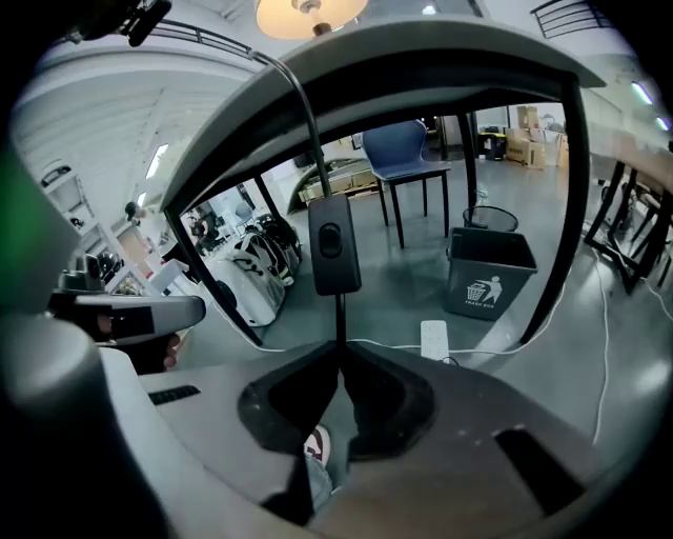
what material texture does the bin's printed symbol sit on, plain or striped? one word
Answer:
Plain
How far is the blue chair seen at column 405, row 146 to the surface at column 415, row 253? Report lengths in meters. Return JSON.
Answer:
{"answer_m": 0.72}
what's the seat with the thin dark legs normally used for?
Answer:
Sitting on
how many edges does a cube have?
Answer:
12 edges
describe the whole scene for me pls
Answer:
A gripper is holding a black switch on a cord or rod in front of a table, with a lit lamp shade at the top of the view. Under and beyond the table there's a chair, a bin and a white power strip on a grey floor. The background is a large workshop-like room with cardboard boxes, shelves and people on the left.
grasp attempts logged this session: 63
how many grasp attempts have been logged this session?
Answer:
63 grasp attempts have been logged this session.
